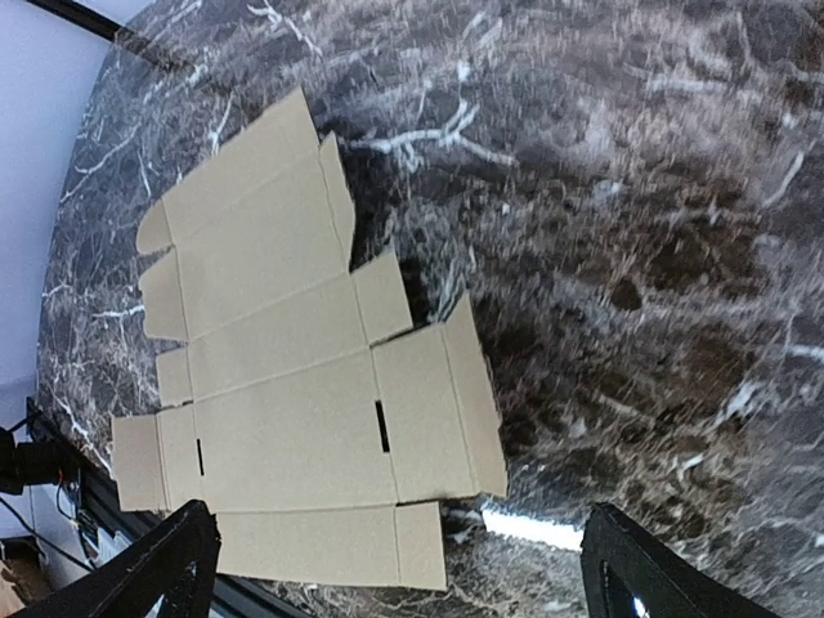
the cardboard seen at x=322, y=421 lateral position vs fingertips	49 mm left.
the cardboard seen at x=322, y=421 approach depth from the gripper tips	149 mm.
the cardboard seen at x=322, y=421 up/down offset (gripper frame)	91 mm down.
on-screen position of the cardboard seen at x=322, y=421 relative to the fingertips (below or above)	Above.
